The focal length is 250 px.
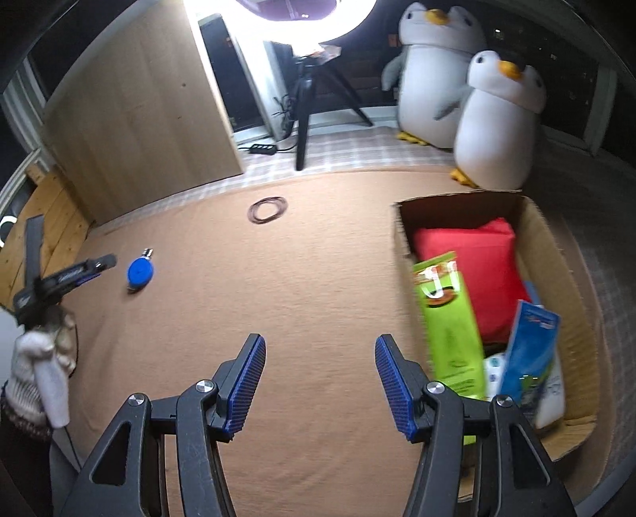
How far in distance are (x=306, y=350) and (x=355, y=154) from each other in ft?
1.05

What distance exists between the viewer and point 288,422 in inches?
7.79

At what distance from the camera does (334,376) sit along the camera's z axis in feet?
0.70

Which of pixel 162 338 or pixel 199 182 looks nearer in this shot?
pixel 162 338

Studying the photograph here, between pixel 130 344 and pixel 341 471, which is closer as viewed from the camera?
pixel 341 471

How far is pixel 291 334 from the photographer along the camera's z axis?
24.2 centimetres

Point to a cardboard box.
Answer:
(564, 286)

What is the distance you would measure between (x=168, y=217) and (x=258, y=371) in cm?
42.9

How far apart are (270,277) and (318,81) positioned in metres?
0.32

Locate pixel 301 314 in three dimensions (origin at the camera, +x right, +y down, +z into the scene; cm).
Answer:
(-1.9, 3.9, 25.0)

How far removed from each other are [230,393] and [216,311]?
0.22 m

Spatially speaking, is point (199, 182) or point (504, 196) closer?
point (504, 196)

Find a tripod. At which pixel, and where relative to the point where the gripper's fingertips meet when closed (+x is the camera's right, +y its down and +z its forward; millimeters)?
(304,106), offset (-25, -301, 188)

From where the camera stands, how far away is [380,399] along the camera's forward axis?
193 mm

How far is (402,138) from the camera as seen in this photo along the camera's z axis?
372 millimetres

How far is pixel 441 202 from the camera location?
8.40 inches

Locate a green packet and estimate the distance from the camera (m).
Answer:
(452,326), 0.162 m

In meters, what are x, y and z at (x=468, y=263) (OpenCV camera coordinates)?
(0.125, -0.010, 0.180)

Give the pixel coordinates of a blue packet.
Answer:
(530,350)

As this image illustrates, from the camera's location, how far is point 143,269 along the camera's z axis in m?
0.32

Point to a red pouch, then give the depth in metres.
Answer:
[476,269], 0.174 metres

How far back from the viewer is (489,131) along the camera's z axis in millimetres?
200
